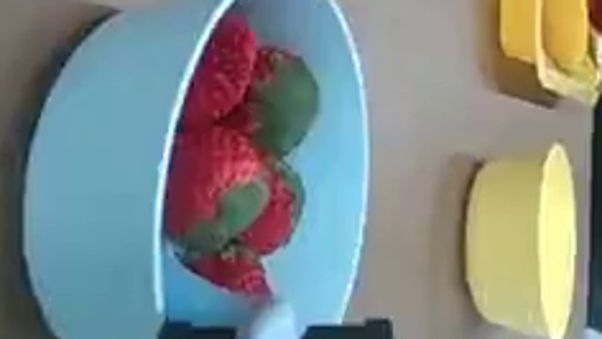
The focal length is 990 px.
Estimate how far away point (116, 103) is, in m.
0.213
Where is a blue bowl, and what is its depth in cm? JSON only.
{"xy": [108, 279], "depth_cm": 20.6}
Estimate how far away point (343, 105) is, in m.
0.300
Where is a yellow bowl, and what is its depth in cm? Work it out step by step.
Pixel: (521, 202)
Edges: (520, 159), (520, 332)
Apparent size = 332 − 159 = 173 px
Real size ≈ 9.9 cm
Distance from the camera = focal length × real size ÷ apparent size = 990 × 9.9 ÷ 173 = 56.7 cm
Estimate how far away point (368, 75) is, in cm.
44.1
